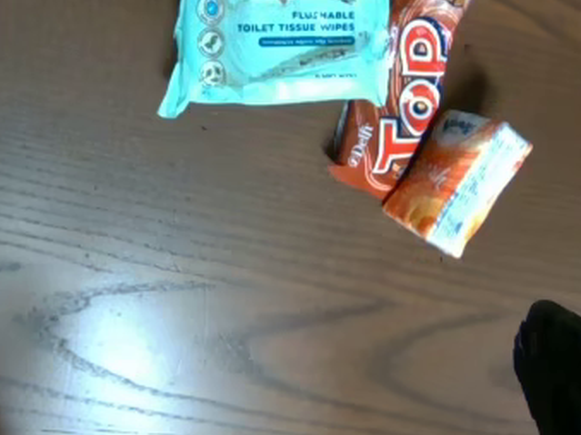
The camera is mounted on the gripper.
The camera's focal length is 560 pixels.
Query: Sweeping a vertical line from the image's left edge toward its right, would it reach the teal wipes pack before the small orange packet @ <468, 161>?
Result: Yes.
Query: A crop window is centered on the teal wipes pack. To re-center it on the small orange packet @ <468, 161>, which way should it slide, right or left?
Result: Right.
